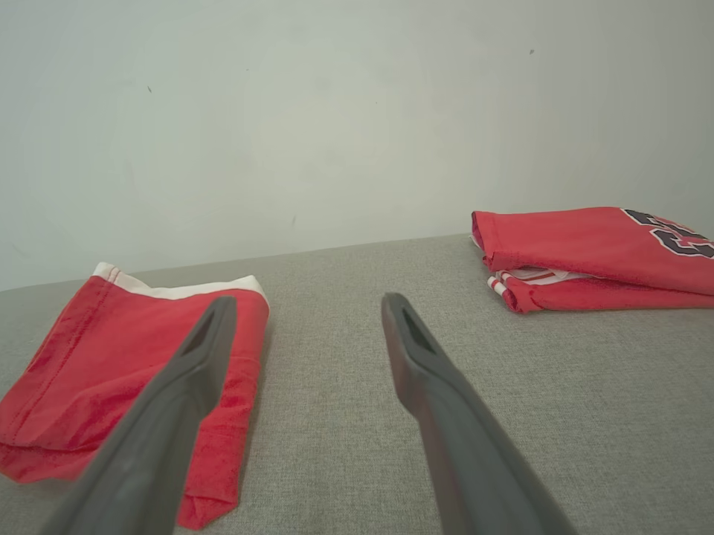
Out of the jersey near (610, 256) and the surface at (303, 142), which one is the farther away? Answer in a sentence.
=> Ranking the jersey near (610, 256) and the surface at (303, 142) by depth, the farther comes out as the surface at (303, 142).
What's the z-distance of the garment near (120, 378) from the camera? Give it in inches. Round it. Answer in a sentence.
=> Seen from the camera, the garment near (120, 378) lies at a depth of 8 inches.
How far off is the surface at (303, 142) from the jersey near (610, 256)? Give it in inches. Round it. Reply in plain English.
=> Straight-line distance, the jersey near (610, 256) to the surface at (303, 142): 18 inches.
